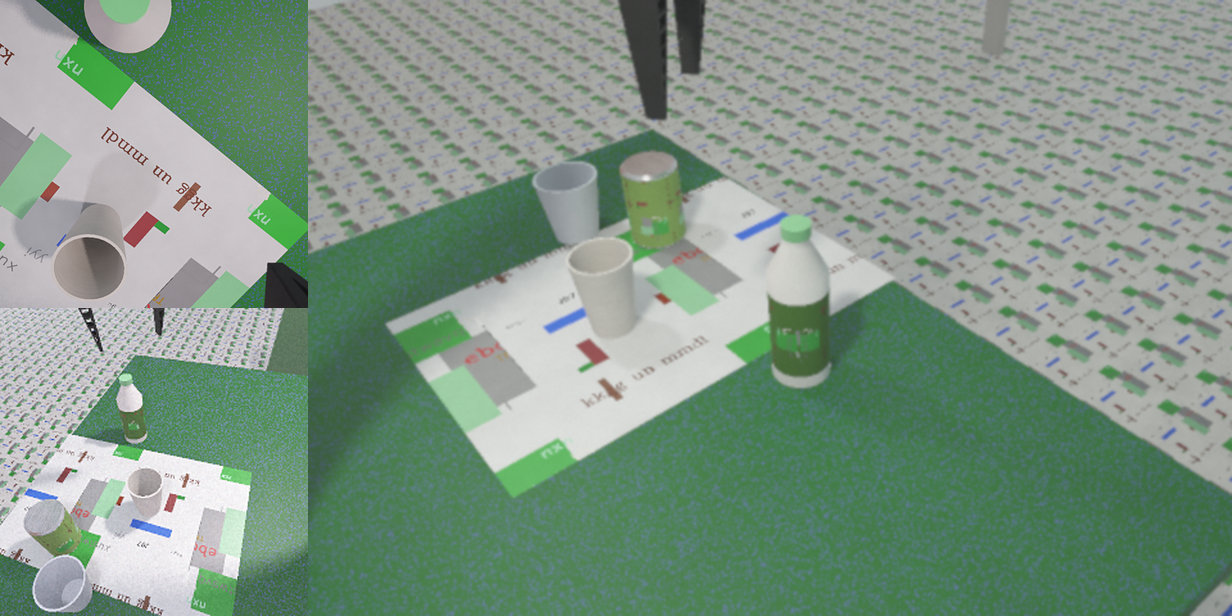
How far is the bottle at pixel (128, 15) from me, looking through this camera, in m? Answer: 0.216
Say whether the cup at pixel (92, 257) is located less than 0.23 m from the camera that shot this. Write 1 for yes and 0 for no. Answer: 0
Report the depth value at point (259, 252). Use m. Answer: 0.470
Is the gap between the camera and point (270, 185) smaller than 0.2 m? Write 1 for yes and 0 for no. Answer: 0
camera to point (41, 285) distance pls
Use m. Answer: 0.471
